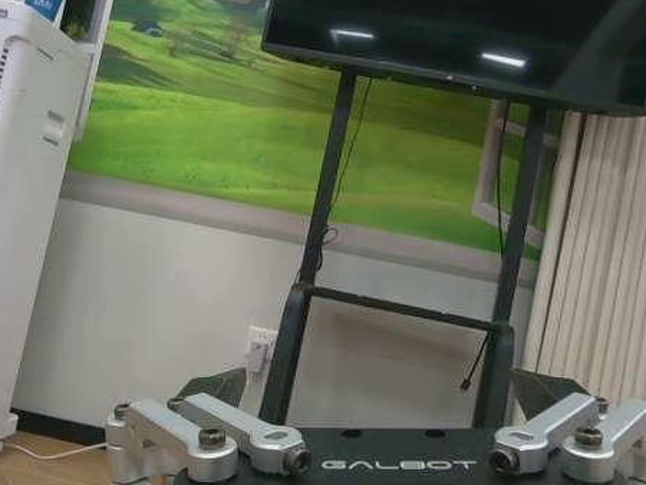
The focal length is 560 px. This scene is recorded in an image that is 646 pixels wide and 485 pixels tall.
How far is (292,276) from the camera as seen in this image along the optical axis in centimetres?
158.7

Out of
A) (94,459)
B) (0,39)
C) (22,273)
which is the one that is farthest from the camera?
(94,459)

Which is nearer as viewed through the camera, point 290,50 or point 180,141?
point 290,50

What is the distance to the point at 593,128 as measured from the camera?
1411mm

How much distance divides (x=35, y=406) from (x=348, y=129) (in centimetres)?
119.2

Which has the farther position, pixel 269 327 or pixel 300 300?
pixel 269 327

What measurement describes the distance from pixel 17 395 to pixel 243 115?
102.8 cm

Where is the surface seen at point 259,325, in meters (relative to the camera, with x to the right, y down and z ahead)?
(-0.177, 0.232, 1.586)

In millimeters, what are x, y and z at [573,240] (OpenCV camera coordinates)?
(638, -6, 1395)

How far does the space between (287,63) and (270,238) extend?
0.503 m

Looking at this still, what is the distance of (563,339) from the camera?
1373 millimetres

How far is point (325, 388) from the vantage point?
156.1 centimetres

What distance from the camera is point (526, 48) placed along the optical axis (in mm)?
1323

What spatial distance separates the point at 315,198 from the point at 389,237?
0.247 m

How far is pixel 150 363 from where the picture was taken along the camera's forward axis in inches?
63.28

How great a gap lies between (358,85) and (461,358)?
0.818 m

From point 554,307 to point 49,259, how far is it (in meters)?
1.400

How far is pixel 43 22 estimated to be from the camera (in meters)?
1.246

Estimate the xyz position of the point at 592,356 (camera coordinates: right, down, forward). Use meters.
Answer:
(0.675, 0.286, 1.365)

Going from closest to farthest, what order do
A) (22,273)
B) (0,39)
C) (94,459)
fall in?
(0,39) → (22,273) → (94,459)

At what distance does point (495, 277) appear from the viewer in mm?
1537

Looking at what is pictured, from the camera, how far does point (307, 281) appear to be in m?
1.455
